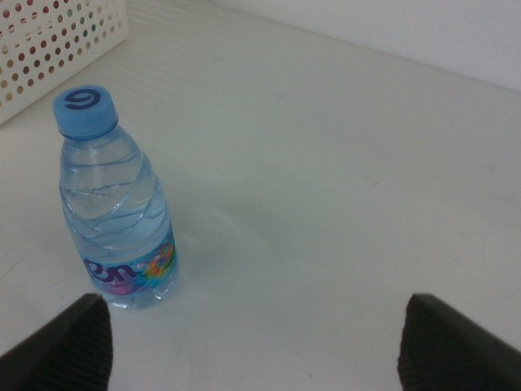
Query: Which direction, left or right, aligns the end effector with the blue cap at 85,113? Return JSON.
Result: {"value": "left"}
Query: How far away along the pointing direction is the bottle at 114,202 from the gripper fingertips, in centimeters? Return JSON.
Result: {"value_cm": 16.9}
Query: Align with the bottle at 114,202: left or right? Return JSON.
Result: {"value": "left"}
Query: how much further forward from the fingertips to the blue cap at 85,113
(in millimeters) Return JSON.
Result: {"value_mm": 156}
